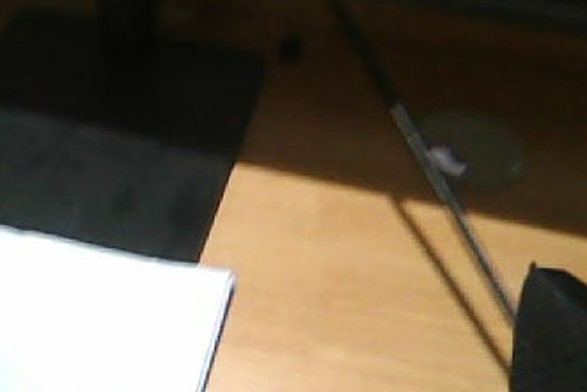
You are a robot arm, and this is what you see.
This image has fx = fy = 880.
left or right the paper seen at 101,336 - Left.
